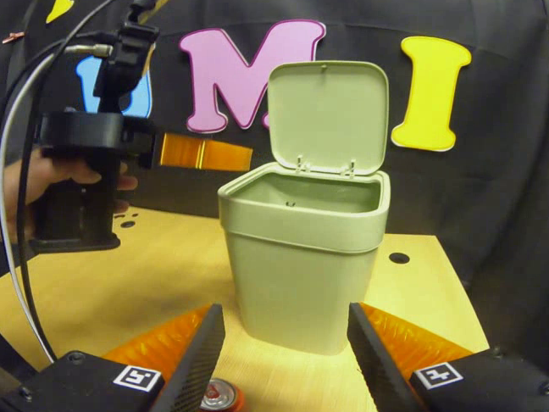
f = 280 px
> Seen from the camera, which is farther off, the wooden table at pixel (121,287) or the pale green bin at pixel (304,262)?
The wooden table sits farther back.
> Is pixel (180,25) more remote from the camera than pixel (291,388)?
yes
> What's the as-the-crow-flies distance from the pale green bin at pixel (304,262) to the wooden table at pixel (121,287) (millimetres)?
468 millimetres or so.
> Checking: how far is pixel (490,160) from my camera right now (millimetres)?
Maybe 506 millimetres.
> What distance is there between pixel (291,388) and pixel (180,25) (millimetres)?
My estimate is 870 millimetres.
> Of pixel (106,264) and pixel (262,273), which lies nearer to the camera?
The nearer one is pixel (262,273).
